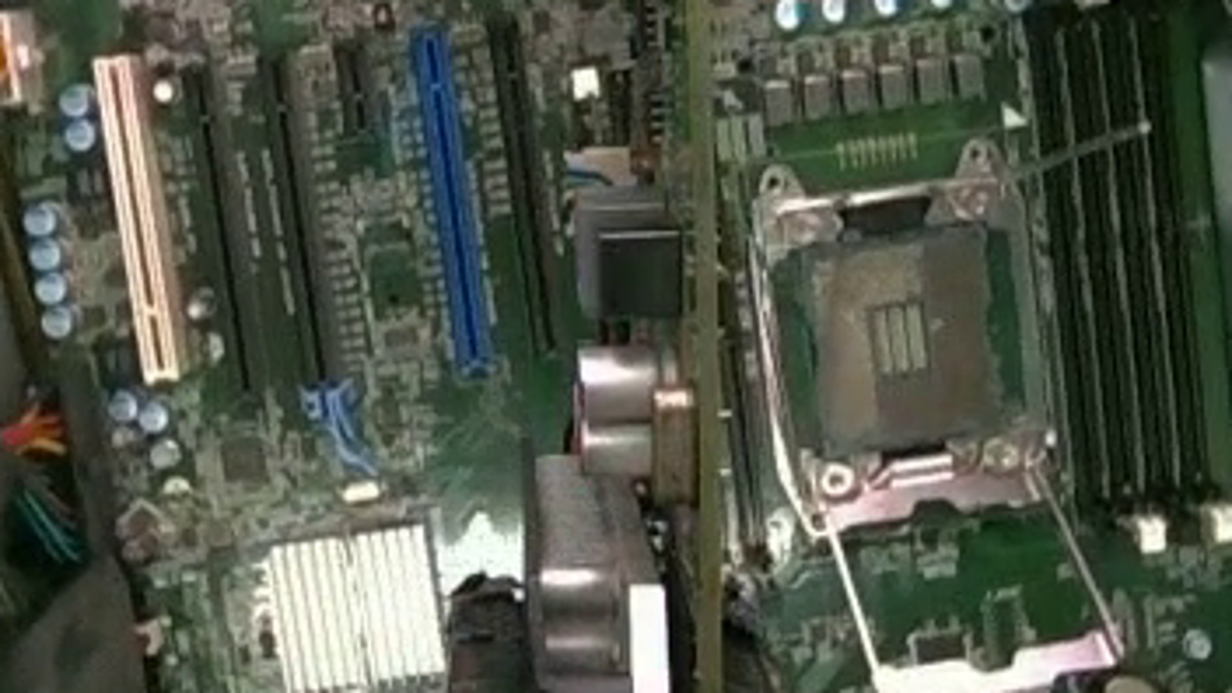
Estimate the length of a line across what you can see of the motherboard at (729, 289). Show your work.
Actual span ~ 30.6 cm
Edge pixels: (102, 381), (1210, 219)
Span in pixels = sqrt((1210 - 102)**2 + (381 - 219)**2) = 1120 px
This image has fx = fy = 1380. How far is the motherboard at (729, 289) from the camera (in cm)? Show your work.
Distance from the camera = focal length * actual span / span in pixels = 1380 * 30.6 / 1120 = 37.7 cm
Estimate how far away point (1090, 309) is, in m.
0.377
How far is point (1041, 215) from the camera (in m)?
0.376
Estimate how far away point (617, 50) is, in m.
0.370
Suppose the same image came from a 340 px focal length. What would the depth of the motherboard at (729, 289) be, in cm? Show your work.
Distance from the camera = focal length * actual span / span in pixels = 340 * 30.6 / 1120 = 9.3 cm
